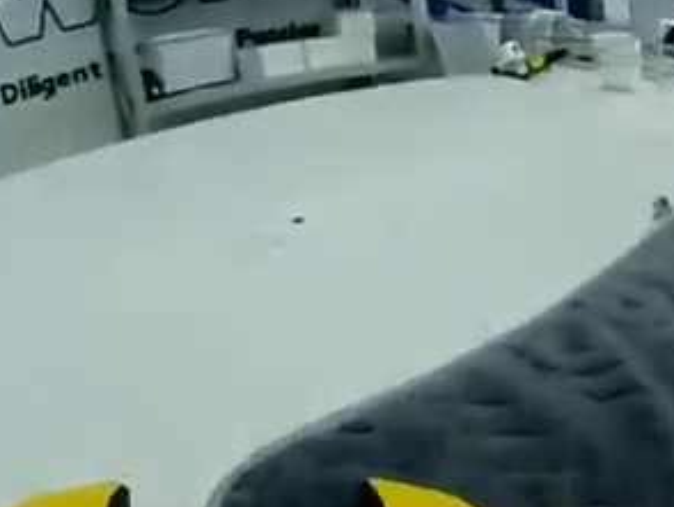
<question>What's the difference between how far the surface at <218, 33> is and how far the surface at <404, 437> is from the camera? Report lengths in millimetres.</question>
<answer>1898 mm</answer>
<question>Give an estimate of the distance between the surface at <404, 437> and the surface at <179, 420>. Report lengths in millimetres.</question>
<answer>88 mm</answer>
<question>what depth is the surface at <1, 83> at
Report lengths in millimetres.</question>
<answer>1838 mm</answer>
